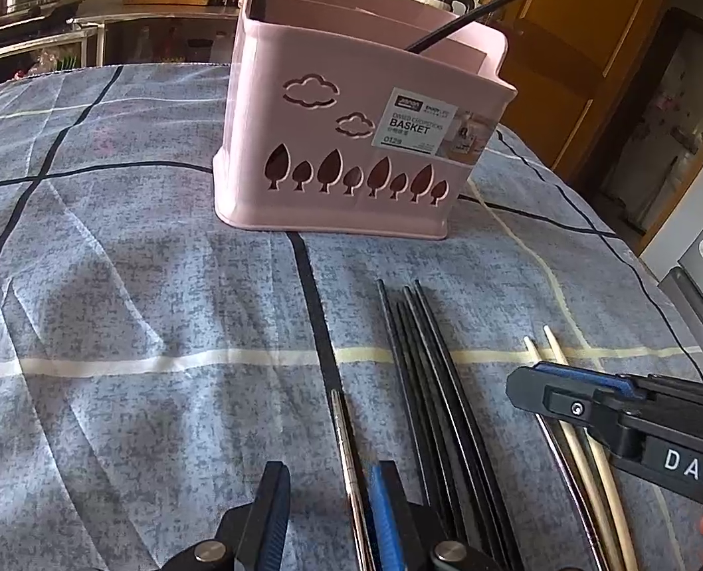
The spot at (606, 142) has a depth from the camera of 2.581 m.
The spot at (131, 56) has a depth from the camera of 1.124 m.
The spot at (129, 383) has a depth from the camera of 0.128 m.
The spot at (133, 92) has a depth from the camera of 0.342 m.
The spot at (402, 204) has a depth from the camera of 0.243 m.
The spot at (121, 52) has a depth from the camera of 1.095 m.
